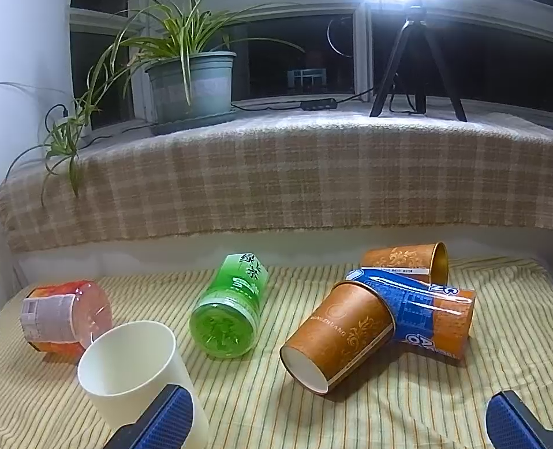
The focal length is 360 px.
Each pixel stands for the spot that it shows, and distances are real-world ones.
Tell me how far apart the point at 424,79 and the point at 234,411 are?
0.528 metres

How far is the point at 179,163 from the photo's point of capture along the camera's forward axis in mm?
446

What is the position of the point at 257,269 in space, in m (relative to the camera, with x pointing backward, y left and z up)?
(-0.394, 0.022, -0.050)

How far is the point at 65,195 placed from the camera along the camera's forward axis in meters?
0.487

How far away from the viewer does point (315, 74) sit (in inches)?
44.61

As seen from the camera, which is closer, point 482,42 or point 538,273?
point 538,273

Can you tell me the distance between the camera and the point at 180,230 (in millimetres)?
478

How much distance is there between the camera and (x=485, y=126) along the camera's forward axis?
1.239ft

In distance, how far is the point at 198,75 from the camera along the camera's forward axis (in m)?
0.504

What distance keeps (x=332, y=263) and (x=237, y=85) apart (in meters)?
0.924

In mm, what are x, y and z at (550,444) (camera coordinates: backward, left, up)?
(-53, -65, -51)

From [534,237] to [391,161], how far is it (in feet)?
0.799

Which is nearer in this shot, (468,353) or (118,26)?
(468,353)

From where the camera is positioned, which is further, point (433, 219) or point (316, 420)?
point (433, 219)

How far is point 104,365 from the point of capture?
0.731 ft

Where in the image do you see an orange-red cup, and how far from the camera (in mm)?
[66, 317], 317 mm

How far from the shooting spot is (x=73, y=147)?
43.7cm

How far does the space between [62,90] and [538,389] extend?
3.298 feet

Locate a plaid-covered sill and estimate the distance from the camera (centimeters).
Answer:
(276, 184), 43.7 centimeters

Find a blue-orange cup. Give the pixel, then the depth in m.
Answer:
(426,314), 0.274 m

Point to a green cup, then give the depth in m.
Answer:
(230, 308), 0.308 m

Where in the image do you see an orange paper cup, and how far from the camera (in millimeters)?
(343,340), 261 millimeters
